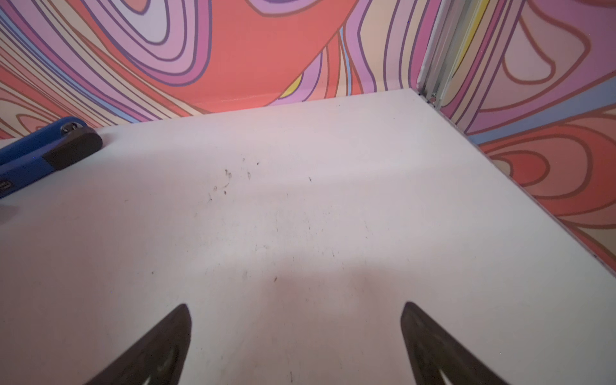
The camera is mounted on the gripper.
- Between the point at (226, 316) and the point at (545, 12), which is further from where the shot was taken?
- the point at (545, 12)
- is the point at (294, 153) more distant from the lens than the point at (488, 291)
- yes
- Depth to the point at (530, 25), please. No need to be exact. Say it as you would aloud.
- two hundred forty-one millimetres
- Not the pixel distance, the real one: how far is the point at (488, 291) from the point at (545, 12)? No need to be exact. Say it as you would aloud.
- two hundred eighty millimetres
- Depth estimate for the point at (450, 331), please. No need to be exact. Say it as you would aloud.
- one hundred forty-four millimetres
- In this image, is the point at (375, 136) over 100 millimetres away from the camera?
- yes
